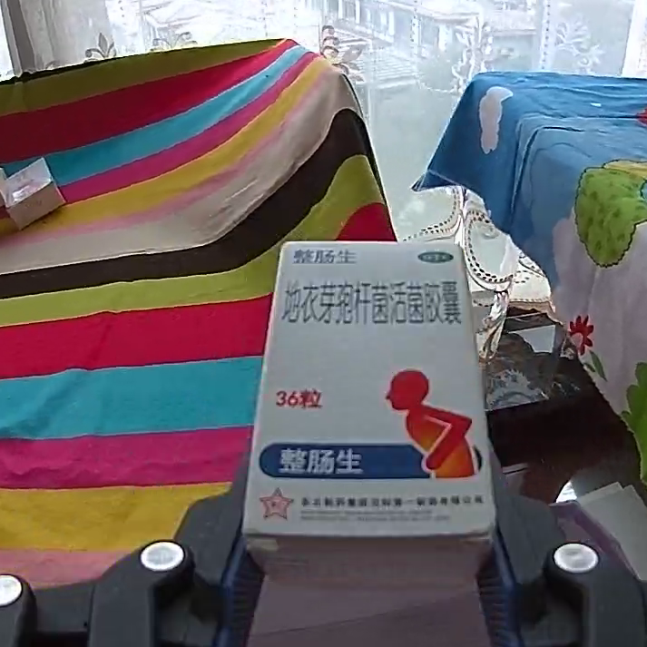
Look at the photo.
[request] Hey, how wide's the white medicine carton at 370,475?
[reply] Roughly 3.9 centimeters
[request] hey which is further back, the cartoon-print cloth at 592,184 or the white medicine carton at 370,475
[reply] The cartoon-print cloth
